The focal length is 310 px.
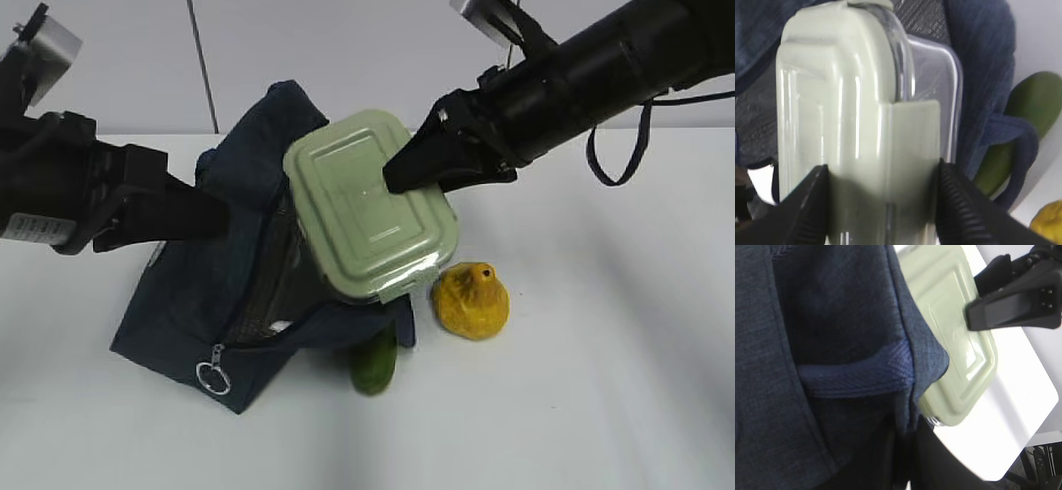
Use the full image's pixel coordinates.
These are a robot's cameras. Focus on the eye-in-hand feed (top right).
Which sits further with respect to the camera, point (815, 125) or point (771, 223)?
point (815, 125)

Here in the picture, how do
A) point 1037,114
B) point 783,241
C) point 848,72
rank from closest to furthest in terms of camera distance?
point 783,241 < point 848,72 < point 1037,114

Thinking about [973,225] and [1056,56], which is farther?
[1056,56]

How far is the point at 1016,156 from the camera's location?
0.777 feet

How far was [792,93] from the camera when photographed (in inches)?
5.08

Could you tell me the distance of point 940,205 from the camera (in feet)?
0.355

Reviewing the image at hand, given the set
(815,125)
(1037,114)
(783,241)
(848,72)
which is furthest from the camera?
(1037,114)

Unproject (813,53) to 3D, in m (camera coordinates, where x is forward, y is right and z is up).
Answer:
(0.107, -0.030, 0.024)

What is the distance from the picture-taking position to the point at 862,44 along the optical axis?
0.092 m

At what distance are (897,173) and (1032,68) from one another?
0.750 ft

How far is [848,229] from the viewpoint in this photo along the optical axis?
0.336ft

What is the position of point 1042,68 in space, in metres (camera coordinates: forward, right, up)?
(0.273, 0.125, 0.047)

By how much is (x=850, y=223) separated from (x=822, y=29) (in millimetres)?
67

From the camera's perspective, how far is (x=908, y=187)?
3.85 inches

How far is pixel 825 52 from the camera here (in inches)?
3.94

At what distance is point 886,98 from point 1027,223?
0.212 metres

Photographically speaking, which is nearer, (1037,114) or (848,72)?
(848,72)

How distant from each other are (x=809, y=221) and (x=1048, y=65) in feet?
0.830

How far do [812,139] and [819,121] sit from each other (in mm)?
11

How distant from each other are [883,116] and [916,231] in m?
0.041

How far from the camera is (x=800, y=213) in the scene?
0.267ft

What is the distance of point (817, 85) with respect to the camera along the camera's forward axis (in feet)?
0.367

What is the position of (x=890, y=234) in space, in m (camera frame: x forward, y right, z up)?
(0.097, -0.002, -0.035)
